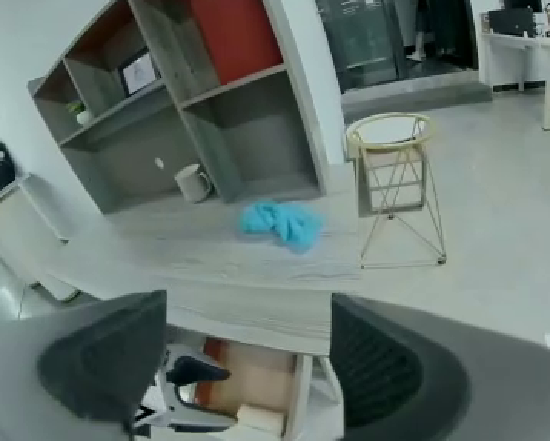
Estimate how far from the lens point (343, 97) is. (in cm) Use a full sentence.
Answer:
In this image, the depth of point (343, 97) is roughly 271.7 centimetres.
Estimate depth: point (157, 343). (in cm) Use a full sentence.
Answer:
In this image, the depth of point (157, 343) is roughly 8.7 centimetres.
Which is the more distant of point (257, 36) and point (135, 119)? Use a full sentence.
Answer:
Between point (257, 36) and point (135, 119), the more distant from the lens is point (135, 119).
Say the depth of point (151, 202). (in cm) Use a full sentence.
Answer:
The range from the camera to point (151, 202) is 77.3 centimetres.
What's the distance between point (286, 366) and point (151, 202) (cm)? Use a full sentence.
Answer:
The real-world distance between point (286, 366) and point (151, 202) is approximately 68.2 centimetres.
